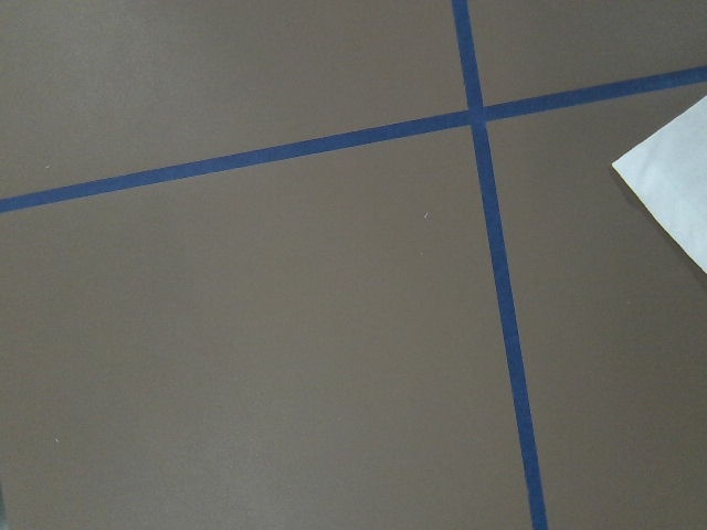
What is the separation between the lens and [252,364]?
0.366m

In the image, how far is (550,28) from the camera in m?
0.331

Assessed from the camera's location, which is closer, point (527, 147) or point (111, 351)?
point (527, 147)

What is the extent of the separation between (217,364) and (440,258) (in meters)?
0.175

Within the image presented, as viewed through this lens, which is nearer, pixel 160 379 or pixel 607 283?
pixel 607 283

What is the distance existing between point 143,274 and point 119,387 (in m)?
0.086

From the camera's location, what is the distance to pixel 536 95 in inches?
13.15

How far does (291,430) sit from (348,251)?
0.437 ft

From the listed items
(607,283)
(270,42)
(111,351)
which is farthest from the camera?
(111,351)

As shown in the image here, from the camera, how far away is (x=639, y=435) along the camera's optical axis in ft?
1.093

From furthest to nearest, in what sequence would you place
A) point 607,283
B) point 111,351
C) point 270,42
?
1. point 111,351
2. point 270,42
3. point 607,283

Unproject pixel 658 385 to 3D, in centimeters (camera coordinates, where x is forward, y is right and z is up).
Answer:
(33.1, 19.7, -7.6)

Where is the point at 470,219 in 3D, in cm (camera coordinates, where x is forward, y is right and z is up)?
(34.2, 7.7, 3.3)

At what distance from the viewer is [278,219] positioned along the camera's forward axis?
0.359 metres

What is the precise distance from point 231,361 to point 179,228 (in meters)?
0.103

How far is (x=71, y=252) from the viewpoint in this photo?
1.247 ft

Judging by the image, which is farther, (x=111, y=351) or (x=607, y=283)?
(x=111, y=351)

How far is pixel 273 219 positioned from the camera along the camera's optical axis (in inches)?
14.16

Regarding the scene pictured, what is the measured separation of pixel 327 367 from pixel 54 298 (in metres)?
0.212

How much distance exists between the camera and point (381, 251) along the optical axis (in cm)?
35.1

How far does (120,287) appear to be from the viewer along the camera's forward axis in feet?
1.235

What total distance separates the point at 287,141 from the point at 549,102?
0.175 m

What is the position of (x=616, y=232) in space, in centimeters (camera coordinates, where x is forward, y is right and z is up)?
(33.1, 16.9, 2.3)
